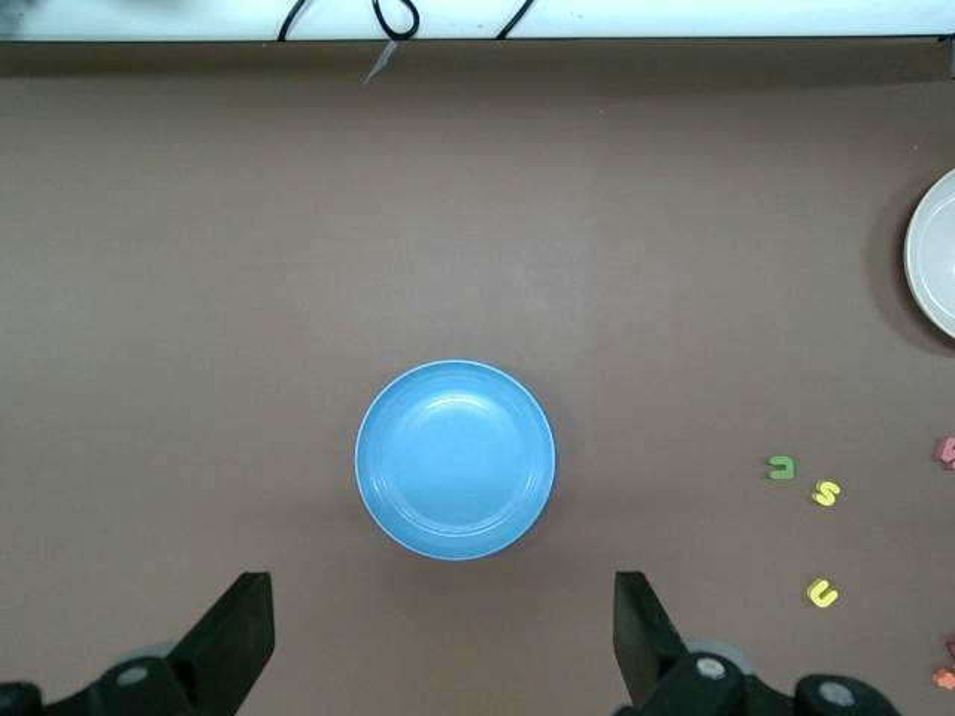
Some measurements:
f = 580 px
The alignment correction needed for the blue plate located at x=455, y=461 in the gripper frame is 1.7 cm to the left and 7.3 cm down.
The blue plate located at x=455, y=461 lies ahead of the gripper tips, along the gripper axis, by 41.7 cm.
